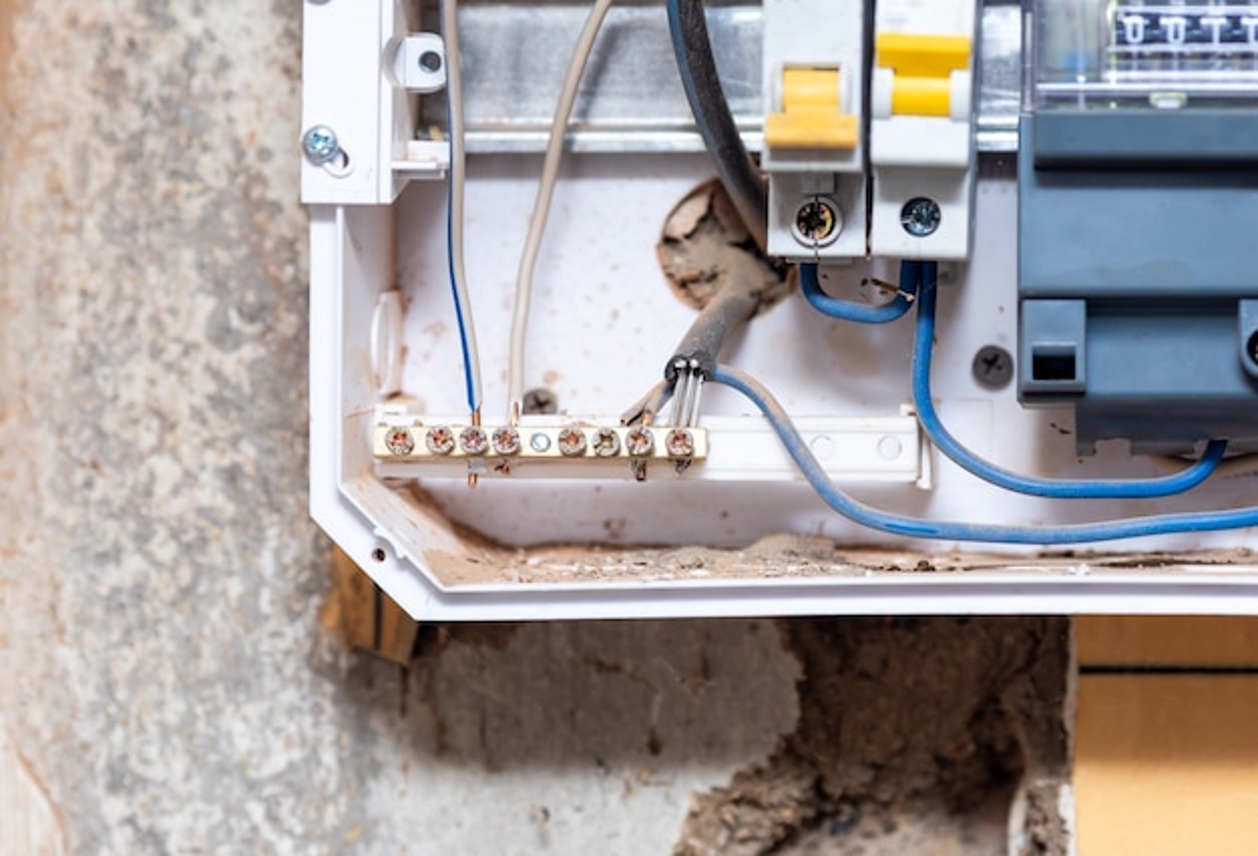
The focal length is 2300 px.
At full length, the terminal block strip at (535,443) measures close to 6.1 centimeters.
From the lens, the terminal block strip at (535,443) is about 42.7 centimeters away.
